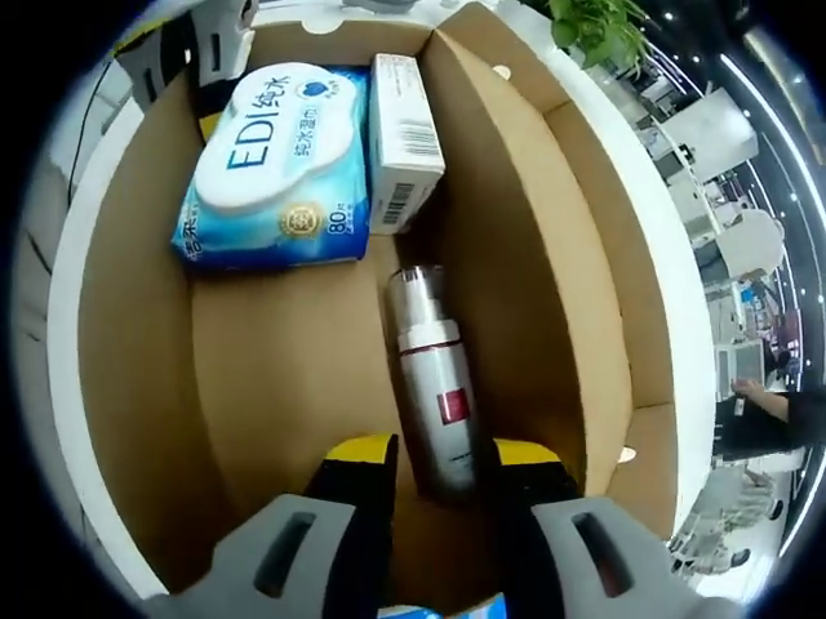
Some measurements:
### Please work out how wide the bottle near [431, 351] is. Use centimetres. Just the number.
3.1

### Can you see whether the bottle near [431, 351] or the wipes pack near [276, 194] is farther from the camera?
bottle

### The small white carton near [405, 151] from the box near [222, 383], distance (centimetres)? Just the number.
14.4

